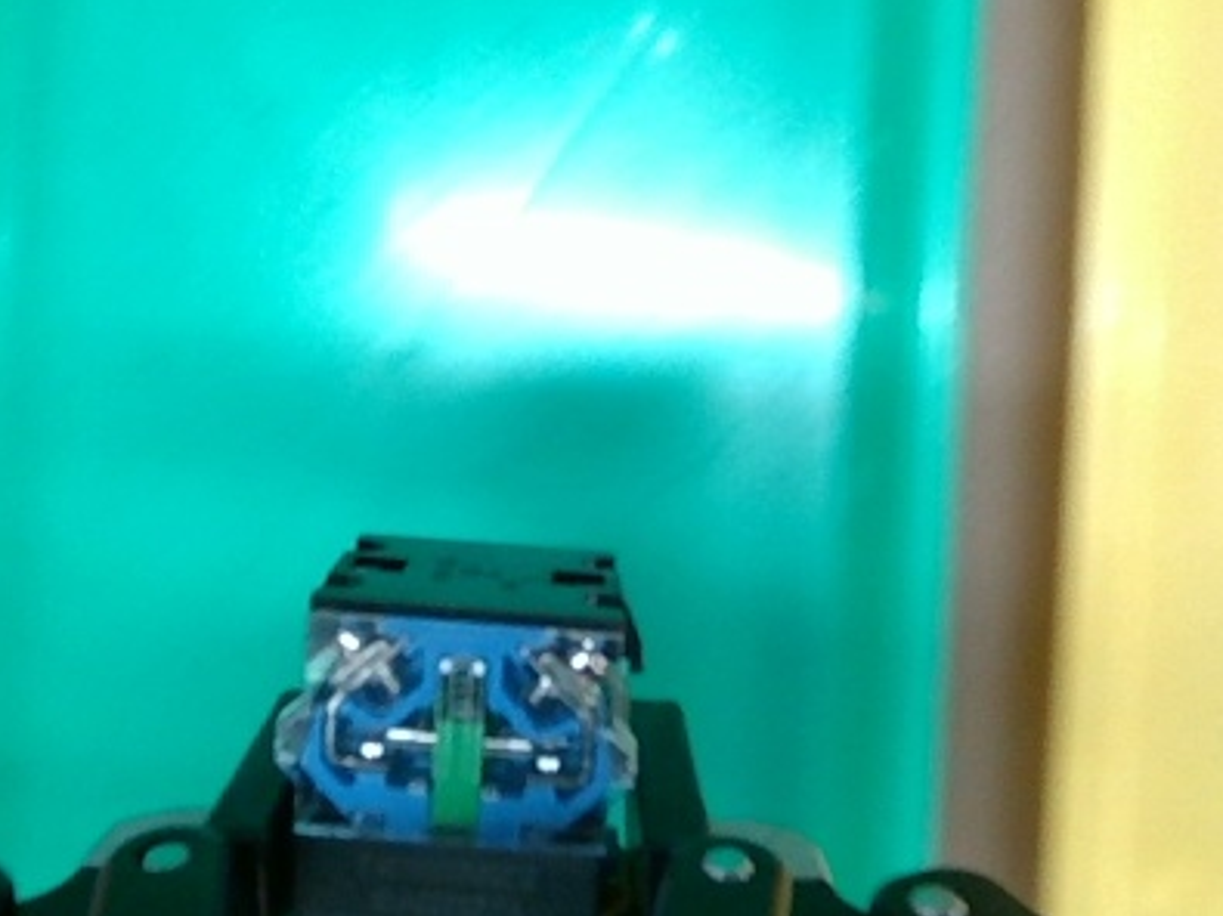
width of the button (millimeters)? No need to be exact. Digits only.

35

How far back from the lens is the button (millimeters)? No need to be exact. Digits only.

125

